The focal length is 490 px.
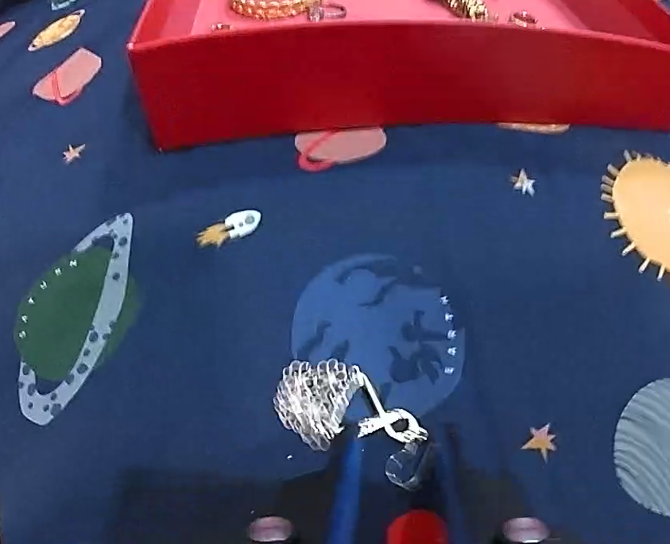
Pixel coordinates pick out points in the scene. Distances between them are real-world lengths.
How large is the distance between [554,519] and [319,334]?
0.087 metres

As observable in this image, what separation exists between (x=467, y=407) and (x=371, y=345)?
3.3 cm

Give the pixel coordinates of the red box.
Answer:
(421,86)

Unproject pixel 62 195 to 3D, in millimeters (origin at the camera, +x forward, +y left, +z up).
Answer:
(176, 112, 32)

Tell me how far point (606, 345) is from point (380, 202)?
0.299 ft

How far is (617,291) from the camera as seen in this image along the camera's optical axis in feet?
0.492

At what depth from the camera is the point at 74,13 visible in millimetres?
272

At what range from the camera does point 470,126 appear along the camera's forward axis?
0.622ft

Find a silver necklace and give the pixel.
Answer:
(319, 400)

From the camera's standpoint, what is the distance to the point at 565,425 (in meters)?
0.127

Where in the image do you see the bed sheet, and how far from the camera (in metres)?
[79,509], 0.114 metres

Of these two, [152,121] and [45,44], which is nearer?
[152,121]

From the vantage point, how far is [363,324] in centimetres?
14.5

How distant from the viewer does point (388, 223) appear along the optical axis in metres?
0.164

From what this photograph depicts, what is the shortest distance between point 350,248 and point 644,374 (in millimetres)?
107

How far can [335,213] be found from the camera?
166mm

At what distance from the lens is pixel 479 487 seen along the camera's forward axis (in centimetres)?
8.7

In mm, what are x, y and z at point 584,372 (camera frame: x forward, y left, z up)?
(135, -77, -31)

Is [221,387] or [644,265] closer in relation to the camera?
[221,387]

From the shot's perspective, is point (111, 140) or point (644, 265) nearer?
point (644, 265)
